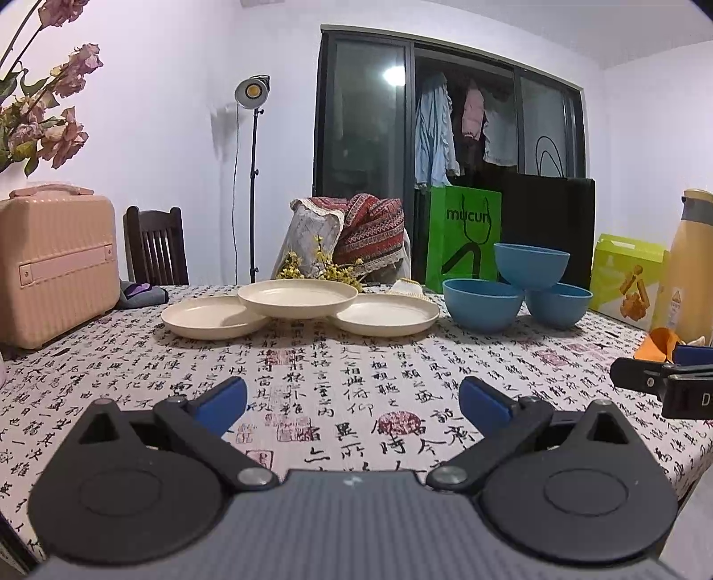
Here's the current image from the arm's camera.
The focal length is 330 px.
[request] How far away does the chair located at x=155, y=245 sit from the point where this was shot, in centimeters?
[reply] Approximately 107.3 cm
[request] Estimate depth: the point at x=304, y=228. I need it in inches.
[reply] Approximately 51.5 in
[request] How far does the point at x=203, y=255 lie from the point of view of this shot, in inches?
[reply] Approximately 67.0 in
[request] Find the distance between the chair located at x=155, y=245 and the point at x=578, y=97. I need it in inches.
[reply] Approximately 138.3 in
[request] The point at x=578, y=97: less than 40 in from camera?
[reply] No
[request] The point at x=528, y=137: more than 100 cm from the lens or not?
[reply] Yes
